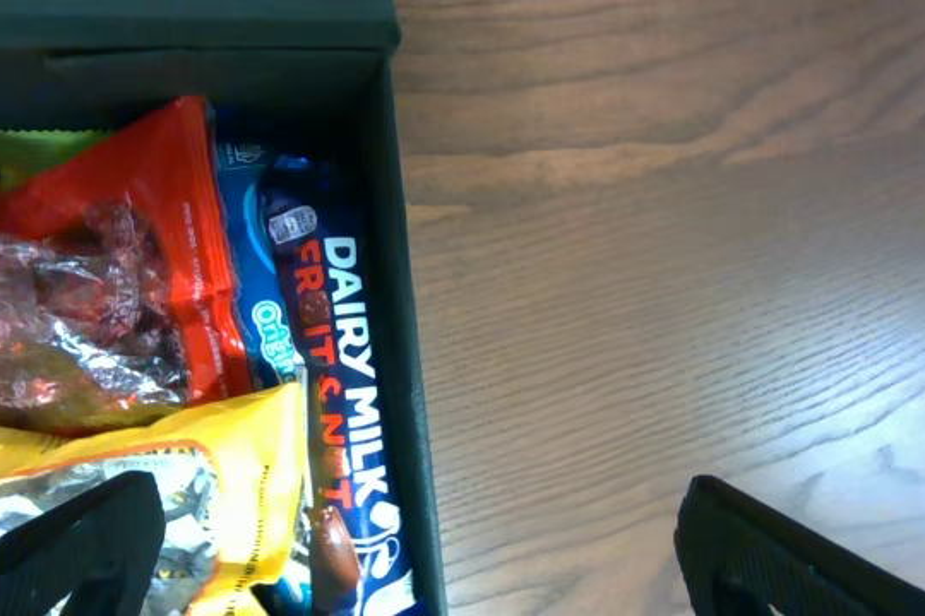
Q1. left or right: which way should the eclipse box at [74, 65] move to be centred horizontally in the shot?
A: left B: right
A1. B

Q2. Gripper should approach the eclipse box at [74, 65]. Up or down in the image?
A: up B: down
A2. A

Q3. Would 5 in of travel straight ahead put the fingertips short of the eclipse box at [74, 65]?
A: No B: Yes
A3. A

